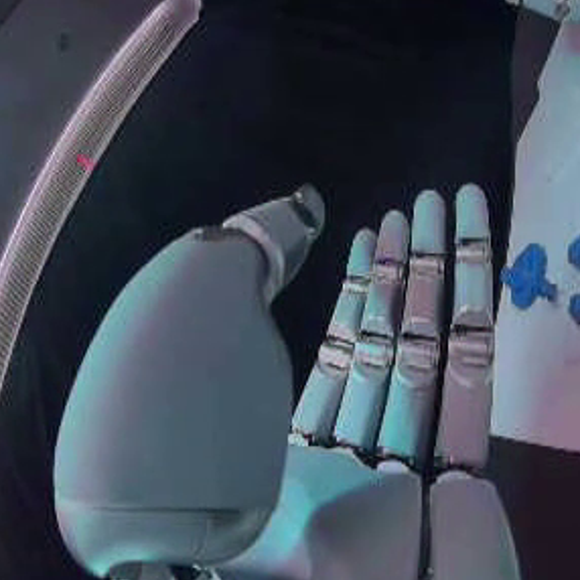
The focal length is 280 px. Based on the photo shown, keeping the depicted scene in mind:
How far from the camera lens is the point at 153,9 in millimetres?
1252

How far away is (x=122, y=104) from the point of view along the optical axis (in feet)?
4.32

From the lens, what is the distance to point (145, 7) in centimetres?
121.0

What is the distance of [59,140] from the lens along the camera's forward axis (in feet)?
3.64

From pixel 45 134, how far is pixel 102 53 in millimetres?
494

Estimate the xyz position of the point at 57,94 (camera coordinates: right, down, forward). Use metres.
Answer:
(-1.251, -0.852, 1.026)

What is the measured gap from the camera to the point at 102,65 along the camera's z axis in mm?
1159

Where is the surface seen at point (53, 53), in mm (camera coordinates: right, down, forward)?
(-1257, -1019, 932)

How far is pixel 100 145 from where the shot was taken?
1.29m

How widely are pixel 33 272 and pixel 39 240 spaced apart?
15.7cm

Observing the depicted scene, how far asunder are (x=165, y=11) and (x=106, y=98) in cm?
60.8

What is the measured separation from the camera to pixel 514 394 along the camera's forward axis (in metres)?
0.22

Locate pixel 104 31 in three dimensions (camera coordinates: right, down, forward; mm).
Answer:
(-1053, -1194, 1096)

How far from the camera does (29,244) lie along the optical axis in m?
1.11

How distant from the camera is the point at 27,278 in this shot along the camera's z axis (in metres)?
1.14
